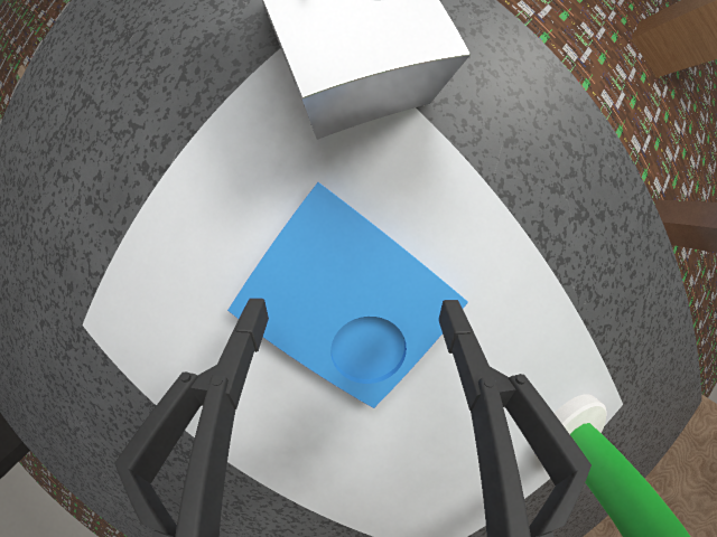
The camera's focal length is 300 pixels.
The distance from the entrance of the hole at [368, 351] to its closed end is 6 mm.
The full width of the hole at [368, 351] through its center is 50 mm.
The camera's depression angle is 80 deg.
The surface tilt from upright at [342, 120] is 0 deg.
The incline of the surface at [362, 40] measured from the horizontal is 0 deg.
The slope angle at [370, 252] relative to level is 0 deg.
